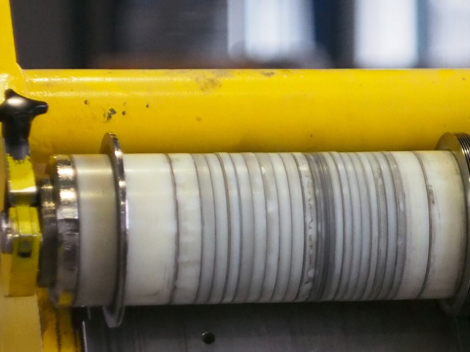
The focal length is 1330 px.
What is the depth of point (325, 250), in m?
1.211
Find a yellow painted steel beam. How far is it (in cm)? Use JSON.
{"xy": [320, 109], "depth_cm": 132.0}
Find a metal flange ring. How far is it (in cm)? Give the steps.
Position in the image: (121, 233)
Opposite edges: (115, 135), (118, 324)
Size in the image = sqrt((118 - 115)^2 + (324 - 135)^2) = 189 px
True size: about 16.6 cm
Distance = focal length * true size / size in the image = 1330 * 16.6 / 189 = 116.8 cm
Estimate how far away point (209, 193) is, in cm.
118.8
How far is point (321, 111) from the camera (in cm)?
132.0
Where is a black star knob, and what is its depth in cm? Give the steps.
Position in the image: (17, 122)
Opposite edges: (14, 158), (18, 94)
Size in the image = sqrt((18 - 14)^2 + (158 - 94)^2) = 64 px
True size: about 5.8 cm
Distance = focal length * true size / size in the image = 1330 * 5.8 / 64 = 120.5 cm
